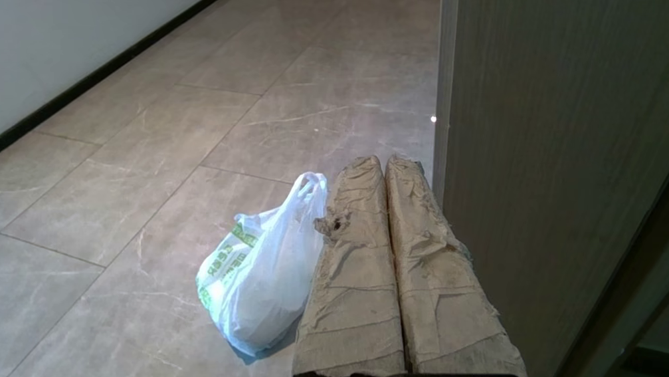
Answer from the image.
Q1. Estimate how far from the lens the spot at pixel (161, 223) is. [cm] Return JSON.
A1. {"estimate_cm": 116.8}

Q2. Distance, the trash bag near (258, 274) to the spot at pixel (152, 241) in cm? Return JSON.
A2. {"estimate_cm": 47.3}

Q3. i need the depth for the trash bag near (258, 274)
[cm] Return JSON.
A3. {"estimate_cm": 79.2}

Q4. Is the spot at pixel (152, 241) nearer to the point the photo was taken from than the spot at pixel (74, 6)? Return JSON.
A4. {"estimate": true}

